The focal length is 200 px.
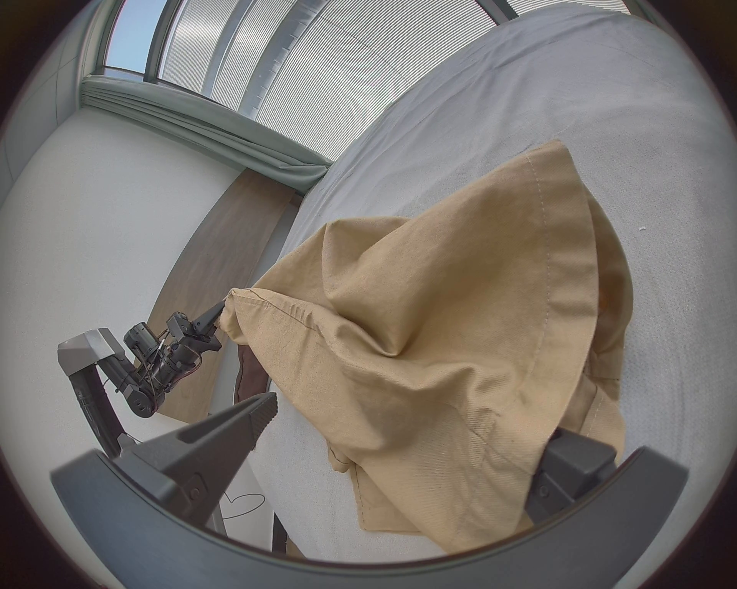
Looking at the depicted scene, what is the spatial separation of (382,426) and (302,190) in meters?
1.44

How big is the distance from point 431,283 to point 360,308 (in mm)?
45

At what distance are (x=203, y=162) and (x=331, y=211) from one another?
1.28 metres

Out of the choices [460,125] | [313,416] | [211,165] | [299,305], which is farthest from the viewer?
[211,165]

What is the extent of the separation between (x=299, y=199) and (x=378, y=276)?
4.843ft

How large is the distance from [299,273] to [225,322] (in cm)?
16.8

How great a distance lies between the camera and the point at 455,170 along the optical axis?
0.19 metres

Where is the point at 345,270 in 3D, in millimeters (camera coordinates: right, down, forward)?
(-16, -18, 146)

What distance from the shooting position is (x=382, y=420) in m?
0.10

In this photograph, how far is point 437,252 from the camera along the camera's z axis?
0.268 ft

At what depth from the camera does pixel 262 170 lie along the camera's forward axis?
1.03 meters

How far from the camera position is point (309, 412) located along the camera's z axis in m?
0.14

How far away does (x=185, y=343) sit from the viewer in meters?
0.24

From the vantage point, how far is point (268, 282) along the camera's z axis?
262 millimetres

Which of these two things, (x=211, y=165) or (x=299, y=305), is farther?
(x=211, y=165)

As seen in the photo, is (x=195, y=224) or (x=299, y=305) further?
(x=195, y=224)

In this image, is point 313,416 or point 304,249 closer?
point 313,416

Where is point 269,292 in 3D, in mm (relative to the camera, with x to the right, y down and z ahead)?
(-125, -4, 237)

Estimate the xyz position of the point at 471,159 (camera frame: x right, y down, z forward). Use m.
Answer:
(0.113, -0.146, 0.174)

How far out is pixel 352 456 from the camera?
0.371 feet

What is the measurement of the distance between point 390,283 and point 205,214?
1329mm

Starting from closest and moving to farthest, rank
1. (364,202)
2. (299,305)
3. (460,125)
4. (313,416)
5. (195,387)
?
(313,416) → (299,305) → (460,125) → (364,202) → (195,387)

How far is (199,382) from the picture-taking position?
2.188ft
